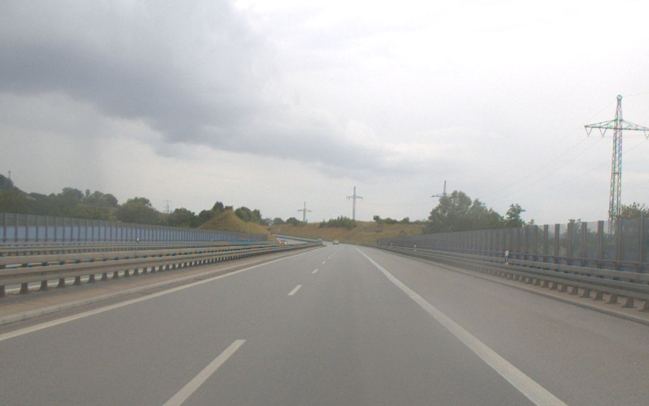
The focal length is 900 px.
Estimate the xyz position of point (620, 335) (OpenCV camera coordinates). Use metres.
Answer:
(5.09, 2.16, 15.22)

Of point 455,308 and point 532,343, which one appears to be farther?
point 455,308

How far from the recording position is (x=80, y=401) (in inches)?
341

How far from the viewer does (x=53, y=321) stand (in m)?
16.9

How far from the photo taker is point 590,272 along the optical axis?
2531 centimetres

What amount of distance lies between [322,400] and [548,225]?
29311 mm

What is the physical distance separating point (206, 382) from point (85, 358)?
2.75 metres

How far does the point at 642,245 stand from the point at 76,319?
49.9ft

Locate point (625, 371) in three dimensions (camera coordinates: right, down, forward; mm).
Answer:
(3709, 1971, 10874)

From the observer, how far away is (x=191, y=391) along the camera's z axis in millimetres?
9226

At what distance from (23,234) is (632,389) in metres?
57.9

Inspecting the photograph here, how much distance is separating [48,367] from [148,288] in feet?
53.4

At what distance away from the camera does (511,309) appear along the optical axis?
68.9 ft

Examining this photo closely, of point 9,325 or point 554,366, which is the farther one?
point 9,325

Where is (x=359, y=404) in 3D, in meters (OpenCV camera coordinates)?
(0.33, 1.82, 8.50)

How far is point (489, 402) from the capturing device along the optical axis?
28.5ft

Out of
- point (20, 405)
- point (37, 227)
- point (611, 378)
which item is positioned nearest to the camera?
point (20, 405)

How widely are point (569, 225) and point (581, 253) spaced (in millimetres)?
1853

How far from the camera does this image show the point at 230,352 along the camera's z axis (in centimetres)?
1248

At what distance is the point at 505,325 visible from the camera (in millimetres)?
16905

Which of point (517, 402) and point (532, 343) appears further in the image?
point (532, 343)

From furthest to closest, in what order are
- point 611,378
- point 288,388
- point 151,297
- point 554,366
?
point 151,297 > point 554,366 > point 611,378 > point 288,388

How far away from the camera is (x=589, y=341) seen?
1418 centimetres
